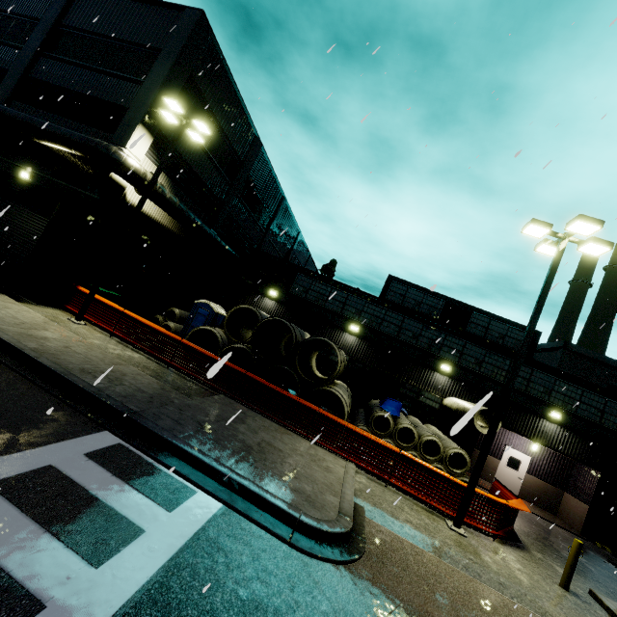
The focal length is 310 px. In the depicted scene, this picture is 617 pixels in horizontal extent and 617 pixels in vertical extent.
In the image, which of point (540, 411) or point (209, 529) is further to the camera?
point (540, 411)

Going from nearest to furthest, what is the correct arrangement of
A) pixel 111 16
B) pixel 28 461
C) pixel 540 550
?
1. pixel 28 461
2. pixel 540 550
3. pixel 111 16

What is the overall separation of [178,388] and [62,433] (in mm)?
4815

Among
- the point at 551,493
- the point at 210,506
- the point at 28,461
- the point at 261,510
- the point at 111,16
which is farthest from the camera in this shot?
the point at 551,493

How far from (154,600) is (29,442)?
334cm

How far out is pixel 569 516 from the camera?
56.5ft

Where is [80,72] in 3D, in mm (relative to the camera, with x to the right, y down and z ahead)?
(-11201, -11580, 15156)

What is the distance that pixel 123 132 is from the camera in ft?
45.0

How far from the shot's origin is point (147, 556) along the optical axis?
394cm

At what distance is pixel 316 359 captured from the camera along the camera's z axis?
20.2 metres

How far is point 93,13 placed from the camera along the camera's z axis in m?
15.8

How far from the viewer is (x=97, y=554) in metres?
3.67

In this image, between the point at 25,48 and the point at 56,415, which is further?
the point at 25,48

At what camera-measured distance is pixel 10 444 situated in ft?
15.5

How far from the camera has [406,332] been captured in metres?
19.6

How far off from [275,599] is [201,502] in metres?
1.97

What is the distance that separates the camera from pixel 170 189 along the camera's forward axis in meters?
17.0

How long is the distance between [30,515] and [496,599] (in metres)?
8.85

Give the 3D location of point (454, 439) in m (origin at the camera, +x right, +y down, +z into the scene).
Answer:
(8.48, 7.59, 17.92)

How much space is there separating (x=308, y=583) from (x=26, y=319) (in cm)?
1102

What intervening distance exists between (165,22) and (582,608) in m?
26.4

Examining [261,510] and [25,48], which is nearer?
[261,510]

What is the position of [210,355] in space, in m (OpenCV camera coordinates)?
(-3.77, 1.80, 11.89)
